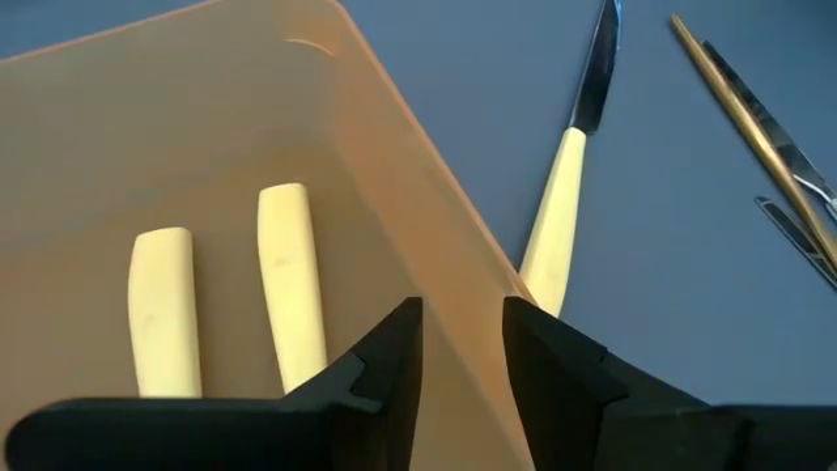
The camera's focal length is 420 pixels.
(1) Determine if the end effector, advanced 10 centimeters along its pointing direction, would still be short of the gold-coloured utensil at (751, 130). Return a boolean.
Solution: True
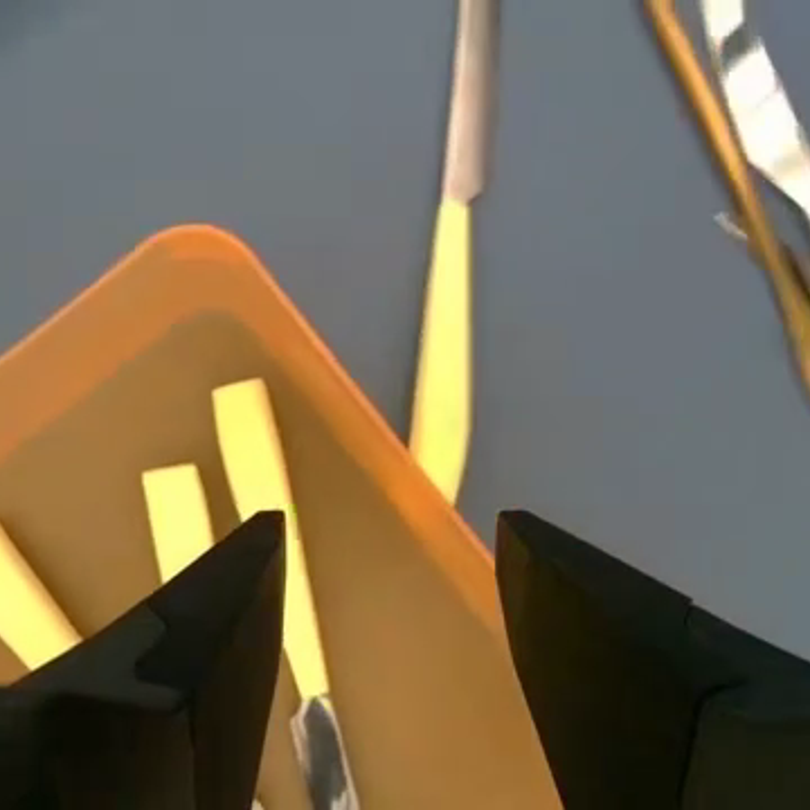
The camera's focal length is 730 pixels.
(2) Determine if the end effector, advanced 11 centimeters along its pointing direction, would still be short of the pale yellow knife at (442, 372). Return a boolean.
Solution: True
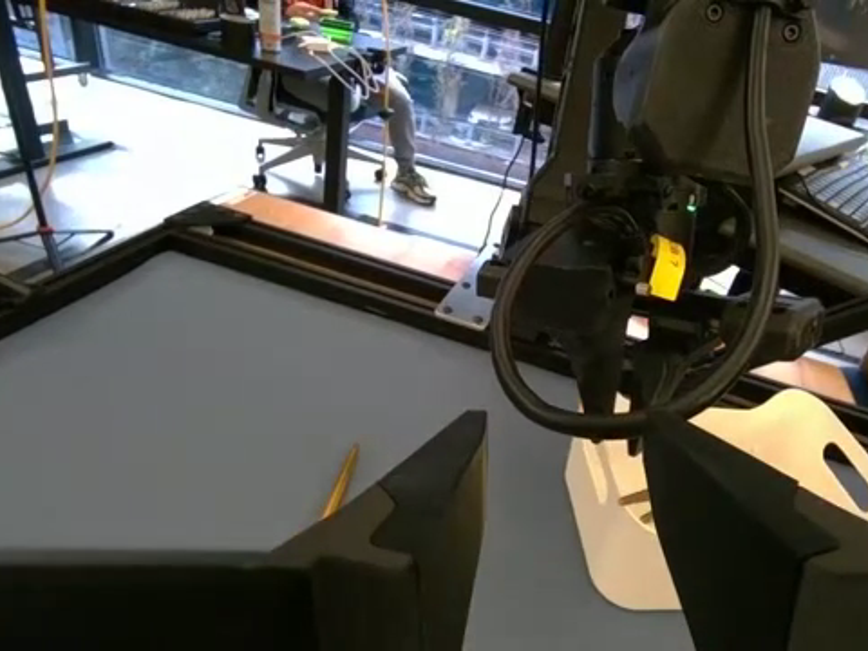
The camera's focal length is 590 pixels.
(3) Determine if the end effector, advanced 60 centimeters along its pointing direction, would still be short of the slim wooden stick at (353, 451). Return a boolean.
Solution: False
